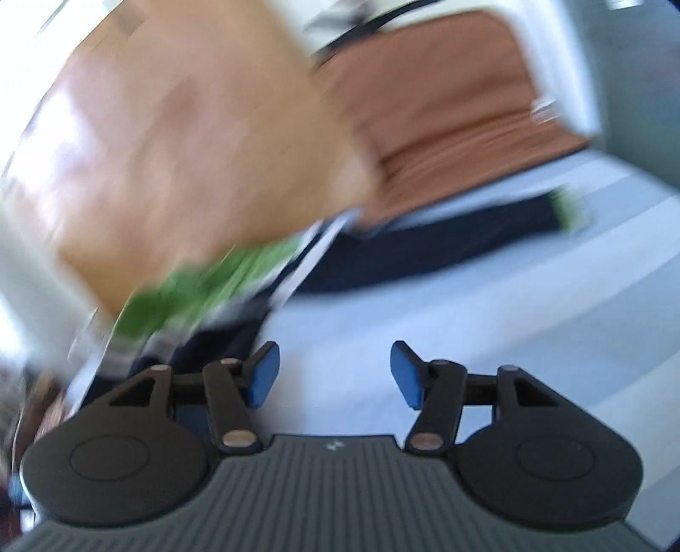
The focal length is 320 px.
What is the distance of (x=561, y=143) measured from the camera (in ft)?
1.00

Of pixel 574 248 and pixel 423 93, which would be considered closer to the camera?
pixel 574 248

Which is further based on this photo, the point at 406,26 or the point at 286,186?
the point at 286,186

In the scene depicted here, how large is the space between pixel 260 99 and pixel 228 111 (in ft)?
0.15

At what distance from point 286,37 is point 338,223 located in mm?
254

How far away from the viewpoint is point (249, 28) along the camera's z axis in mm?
277

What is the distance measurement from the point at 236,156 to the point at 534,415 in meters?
0.41

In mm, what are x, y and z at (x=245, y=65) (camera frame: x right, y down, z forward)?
(-115, -267, 304)

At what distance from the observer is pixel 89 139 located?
0.34 m

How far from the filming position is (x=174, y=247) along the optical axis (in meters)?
0.45

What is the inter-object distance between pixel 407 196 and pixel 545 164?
18.5cm

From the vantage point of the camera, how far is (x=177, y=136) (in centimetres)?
35.6

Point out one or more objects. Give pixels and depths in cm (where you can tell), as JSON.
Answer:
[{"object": "brown cushion", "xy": [446, 106], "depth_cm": 31.5}, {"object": "sweater", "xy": [425, 246]}]

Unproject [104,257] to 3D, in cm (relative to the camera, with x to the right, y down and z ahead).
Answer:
(-44.0, -4.9, 46.7)

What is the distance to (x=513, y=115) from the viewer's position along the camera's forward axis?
12.19 inches

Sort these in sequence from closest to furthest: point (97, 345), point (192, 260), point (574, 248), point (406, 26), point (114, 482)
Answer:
point (114, 482) → point (574, 248) → point (406, 26) → point (192, 260) → point (97, 345)

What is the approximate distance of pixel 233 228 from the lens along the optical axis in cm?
43.2

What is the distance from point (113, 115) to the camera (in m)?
0.33
